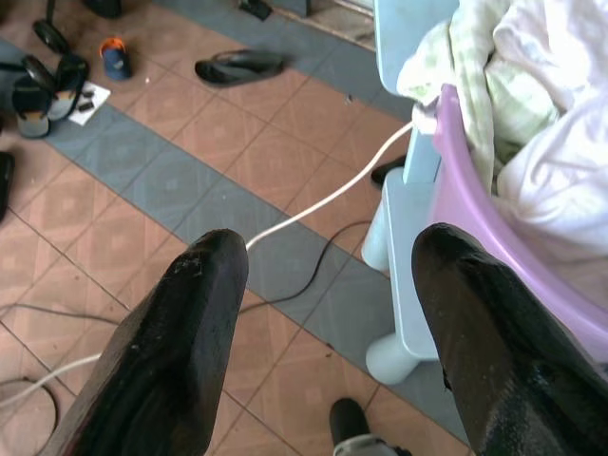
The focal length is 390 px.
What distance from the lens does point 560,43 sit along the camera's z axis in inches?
10.05

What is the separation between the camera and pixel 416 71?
0.953ft

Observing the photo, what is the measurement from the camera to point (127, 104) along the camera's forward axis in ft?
3.60

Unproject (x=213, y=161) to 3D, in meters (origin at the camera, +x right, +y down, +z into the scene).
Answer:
(-0.245, -0.173, 1.006)

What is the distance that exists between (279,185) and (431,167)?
0.50m

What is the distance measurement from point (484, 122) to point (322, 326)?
651 millimetres

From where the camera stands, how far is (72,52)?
1.19 metres

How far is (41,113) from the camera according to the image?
3.544ft

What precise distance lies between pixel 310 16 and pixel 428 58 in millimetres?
1005

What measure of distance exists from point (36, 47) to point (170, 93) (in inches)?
20.13

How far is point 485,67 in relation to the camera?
0.26 m

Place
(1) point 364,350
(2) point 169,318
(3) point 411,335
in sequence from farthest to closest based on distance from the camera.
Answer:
(1) point 364,350 > (3) point 411,335 > (2) point 169,318

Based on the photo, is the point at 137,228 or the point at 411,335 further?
the point at 137,228

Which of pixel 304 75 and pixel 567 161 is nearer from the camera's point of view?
pixel 567 161

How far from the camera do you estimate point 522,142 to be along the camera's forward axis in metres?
0.25

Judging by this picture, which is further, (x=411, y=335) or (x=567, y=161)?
(x=411, y=335)

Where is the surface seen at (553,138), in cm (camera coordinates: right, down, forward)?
(14.7, -5.4, 23.0)

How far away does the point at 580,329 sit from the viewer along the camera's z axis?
197mm

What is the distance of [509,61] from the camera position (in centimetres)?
25.9

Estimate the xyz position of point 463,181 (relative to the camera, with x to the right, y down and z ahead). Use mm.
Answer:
(94, -28, 234)

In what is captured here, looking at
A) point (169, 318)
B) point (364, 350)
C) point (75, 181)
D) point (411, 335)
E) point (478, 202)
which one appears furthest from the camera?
point (75, 181)

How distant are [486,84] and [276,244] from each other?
69.1cm

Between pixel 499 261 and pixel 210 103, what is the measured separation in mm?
1102
